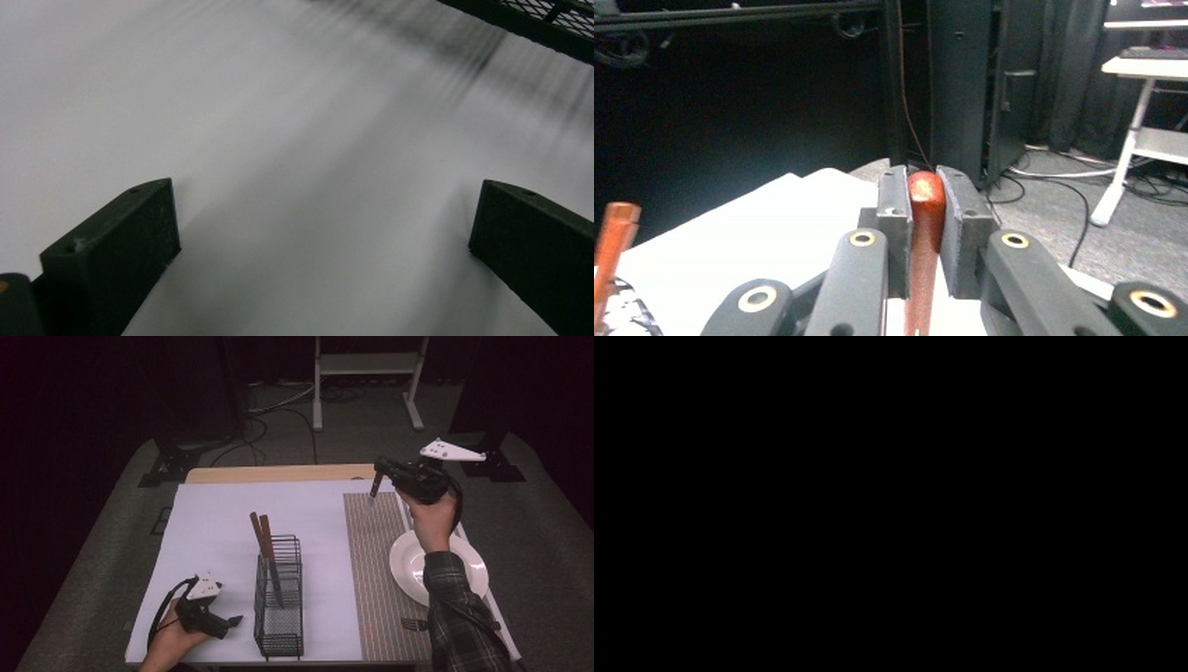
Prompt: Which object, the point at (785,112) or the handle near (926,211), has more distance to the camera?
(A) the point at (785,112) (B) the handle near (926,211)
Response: A

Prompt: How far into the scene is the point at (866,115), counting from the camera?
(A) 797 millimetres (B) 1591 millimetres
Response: B

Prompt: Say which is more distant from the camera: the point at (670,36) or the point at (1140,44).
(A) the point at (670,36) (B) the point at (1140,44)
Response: B

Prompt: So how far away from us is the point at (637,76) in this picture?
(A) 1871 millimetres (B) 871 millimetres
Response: B

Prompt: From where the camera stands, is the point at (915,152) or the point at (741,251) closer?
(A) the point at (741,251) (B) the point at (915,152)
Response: A

